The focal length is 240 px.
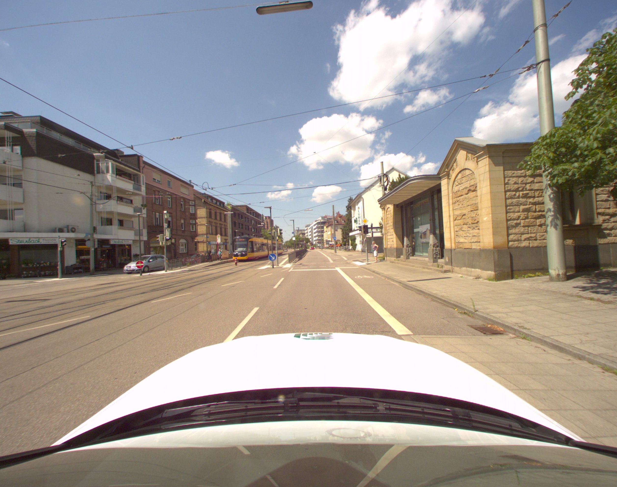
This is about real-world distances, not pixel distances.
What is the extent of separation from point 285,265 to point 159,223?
85.5 feet

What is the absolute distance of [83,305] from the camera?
7.81 metres

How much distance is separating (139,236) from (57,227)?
8.11 m

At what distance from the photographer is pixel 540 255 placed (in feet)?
25.8

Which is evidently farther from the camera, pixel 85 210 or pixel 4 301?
pixel 85 210

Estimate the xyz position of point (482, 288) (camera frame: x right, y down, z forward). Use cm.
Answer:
(529, 134, 715)

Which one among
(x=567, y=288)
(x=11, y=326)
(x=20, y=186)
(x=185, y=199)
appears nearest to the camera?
(x=11, y=326)

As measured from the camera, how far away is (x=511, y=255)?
7883mm

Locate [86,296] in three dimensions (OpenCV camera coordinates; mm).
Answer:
(-8807, 2087, 9486)

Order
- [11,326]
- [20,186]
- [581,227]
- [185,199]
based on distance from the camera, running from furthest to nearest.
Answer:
[185,199], [20,186], [581,227], [11,326]

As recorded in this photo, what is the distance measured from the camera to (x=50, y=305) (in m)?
8.06

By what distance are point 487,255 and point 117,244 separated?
106ft

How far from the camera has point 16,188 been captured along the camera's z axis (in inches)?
771

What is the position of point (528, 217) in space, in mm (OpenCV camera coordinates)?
(7388, -848, 7897)

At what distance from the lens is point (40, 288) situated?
1331 cm

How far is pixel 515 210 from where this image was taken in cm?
791

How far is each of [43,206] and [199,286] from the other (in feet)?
68.2

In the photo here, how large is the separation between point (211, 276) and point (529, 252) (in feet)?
49.9

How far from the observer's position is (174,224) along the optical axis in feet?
131

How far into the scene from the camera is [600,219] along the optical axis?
25.8 feet

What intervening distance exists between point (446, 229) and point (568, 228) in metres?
3.67

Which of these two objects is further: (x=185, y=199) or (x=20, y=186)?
(x=185, y=199)

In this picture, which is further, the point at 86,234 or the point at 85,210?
the point at 85,210
